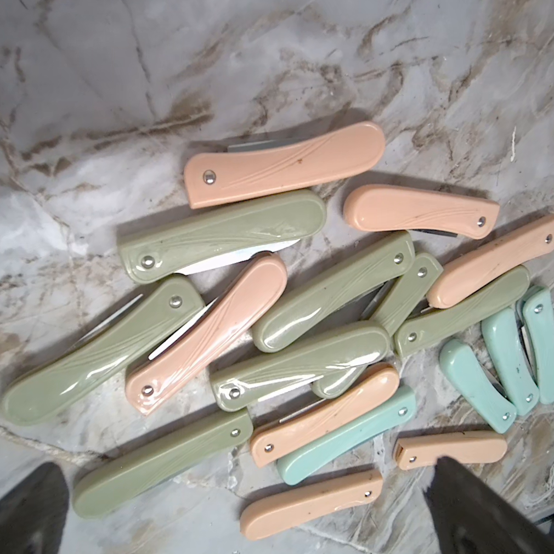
What is the separation between the fingertips and the sage green knife seen at column 227, row 234? No need to be exact. Tell me briefly.
=> Roughly 10 cm.
Left or right: which way must the jaws travel to line up with the mint teal knife seen at column 300, row 463? Answer in a sentence.
=> For the mint teal knife seen at column 300, row 463, it's right.
How far does the arm still need to advance before the fingertips are even with the mint teal knife seen at column 300, row 463? No need to be exact. Tell me briefly.
=> About 8 cm along the axis.
